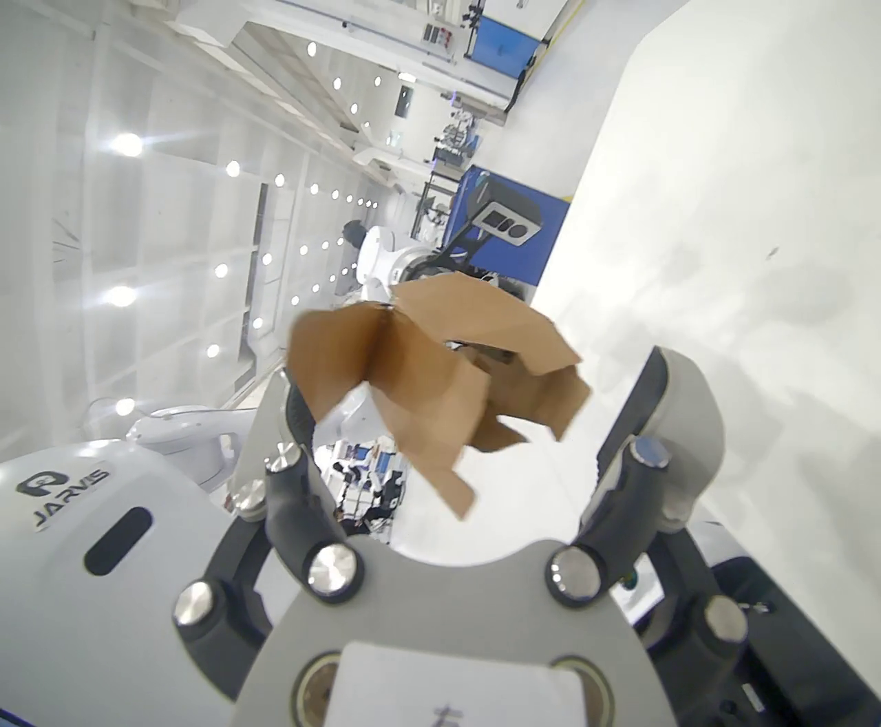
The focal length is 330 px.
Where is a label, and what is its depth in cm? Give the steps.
Location: (389, 688)
Opposite edges: (334, 684), (581, 684)
Span in pixels = 581 − 334 = 247 px
Physical span ≈ 3.5 cm
Distance = focal length × physical span / span in pixels = 330 × 3.5 / 247 = 4.7 cm
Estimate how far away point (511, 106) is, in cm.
519.0
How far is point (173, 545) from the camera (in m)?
0.28
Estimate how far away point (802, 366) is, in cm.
23.0
